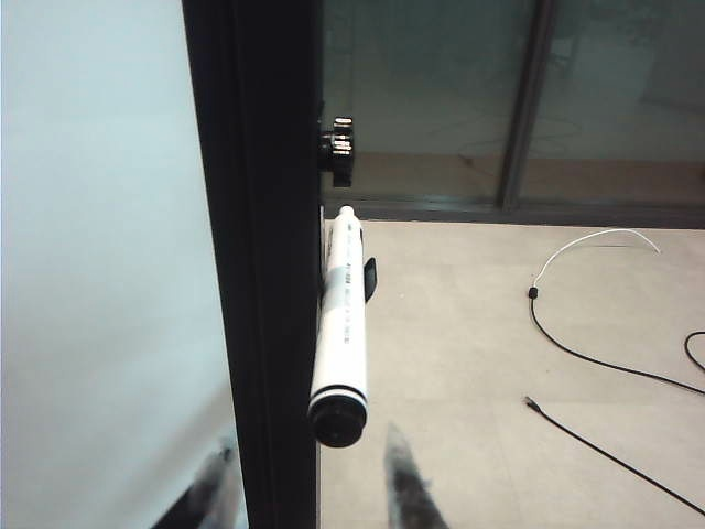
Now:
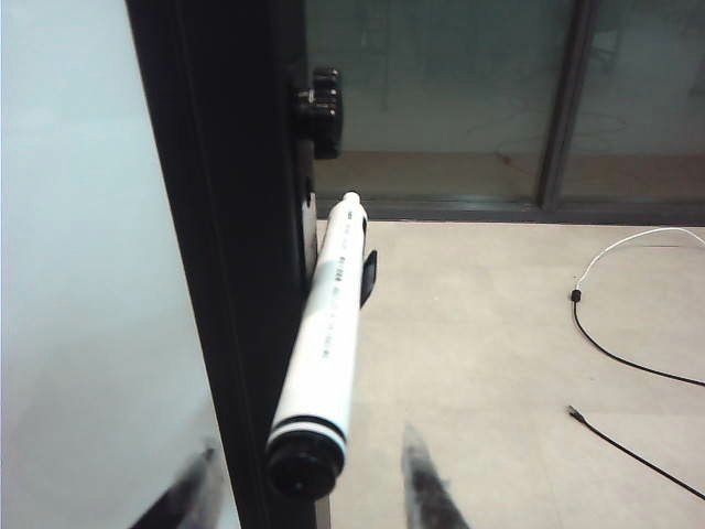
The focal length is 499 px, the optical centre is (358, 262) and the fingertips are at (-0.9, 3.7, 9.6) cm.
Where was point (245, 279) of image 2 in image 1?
[273, 284]
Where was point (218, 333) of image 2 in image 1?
[243, 329]
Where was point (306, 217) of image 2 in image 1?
[322, 233]
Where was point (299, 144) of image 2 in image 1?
[321, 176]
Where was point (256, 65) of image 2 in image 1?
[295, 119]
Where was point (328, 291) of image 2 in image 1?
[341, 292]
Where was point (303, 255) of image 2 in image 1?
[320, 264]
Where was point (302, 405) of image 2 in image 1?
[333, 377]
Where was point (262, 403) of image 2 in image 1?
[280, 401]
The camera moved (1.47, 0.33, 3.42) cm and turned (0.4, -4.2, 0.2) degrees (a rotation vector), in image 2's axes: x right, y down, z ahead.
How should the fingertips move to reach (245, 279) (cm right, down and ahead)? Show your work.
Match in image 1: (273, 284)
Lens distortion: small
Without the rotation = (273, 284) rotated by (-0.4, 4.2, -0.2) degrees = (310, 287)
Disparity in x = 310 - 245 = 65 px
Pixels from centre = 310 - 358 = -48 px
Depth = (focal length · move right - pixels from centre · move ahead) / disparity = (499 · 1.47 - (-48) · 3.42) / 65 = (733.53 - (-164.16)) / 65 = 897.69 / 65 = 13.8 cm
Right of the camera = (x - centre x) · depth / focal length = (245 - 358) · 13.8 / 499 = -3.1 cm
Down from the camera = (y - centre y) · depth / focal length = (279 - 262) · 13.8 / 499 = 0.5 cm
Offset = (right, down, depth) - fingertips = (-3.1, 0.5, 13.8) - (-0.9, 3.7, 9.6) = (-2.2, -3.2, 4.2) cm
If I closed now, would that point be between the fingertips? no
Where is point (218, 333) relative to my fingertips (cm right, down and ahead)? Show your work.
Match in image 1: (243, 329)
Lens distortion: small
Without the rotation = (243, 329) rotated by (-0.4, 4.2, -0.2) degrees = (281, 332)
Disparity in x = 281 - 218 = 63 px
Pixels from centre = 281 - 358 = -77 px
Depth = (focal length · move right - pixels from centre · move ahead) / disparity = (499 · 1.47 - (-77) · 3.42) / 63 = (733.53 - (-263.34)) / 63 = 996.87 / 63 = 15.8 cm
Right of the camera = (x - centre x) · depth / focal length = (218 - 358) · 15.8 / 499 = -4.4 cm
Down from the camera = (y - centre y) · depth / focal length = (333 - 262) · 15.8 / 499 = 2.2 cm
Offset = (right, down, depth) - fingertips = (-4.4, 2.2, 15.8) - (-0.9, 3.7, 9.6) = (-3.5, -1.5, 6.2) cm
If I closed now, would that point be between the fingertips? no
